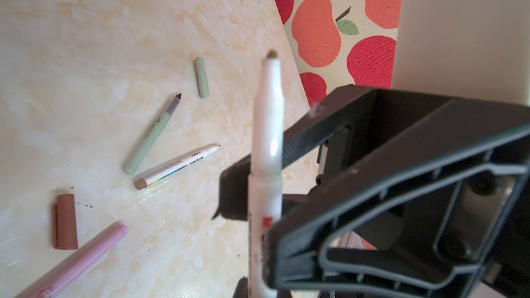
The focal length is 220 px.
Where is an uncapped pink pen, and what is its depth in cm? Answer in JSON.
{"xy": [72, 271], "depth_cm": 17.4}
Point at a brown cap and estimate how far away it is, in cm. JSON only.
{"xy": [64, 220], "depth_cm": 17.6}
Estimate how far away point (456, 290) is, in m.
0.079
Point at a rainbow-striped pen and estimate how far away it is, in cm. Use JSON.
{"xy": [176, 166], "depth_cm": 26.4}
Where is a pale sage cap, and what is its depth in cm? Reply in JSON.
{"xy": [201, 76], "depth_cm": 32.9}
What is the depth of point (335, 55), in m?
0.652
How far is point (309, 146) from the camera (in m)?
0.085
